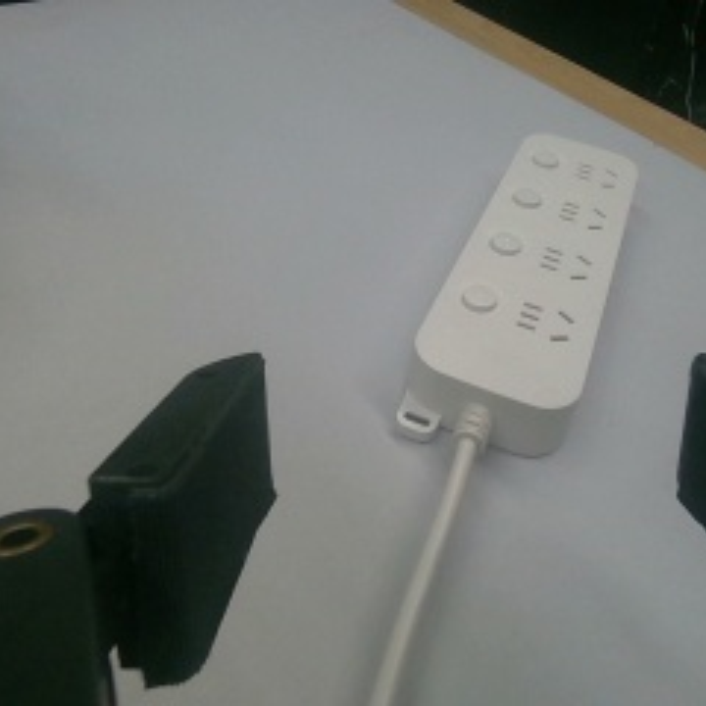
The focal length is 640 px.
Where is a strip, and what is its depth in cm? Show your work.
Pixel: (530, 298)
Edge pixels: (448, 278), (602, 316)
Apparent size = sqrt((602 - 448)^2 + (316 - 278)^2) = 159 px
Real size ≈ 6.6 cm
Distance from the camera = focal length * real size / apparent size = 640 * 6.6 / 159 = 26.6 cm
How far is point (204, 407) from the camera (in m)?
0.082
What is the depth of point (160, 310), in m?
0.285
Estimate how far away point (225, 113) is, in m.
0.408
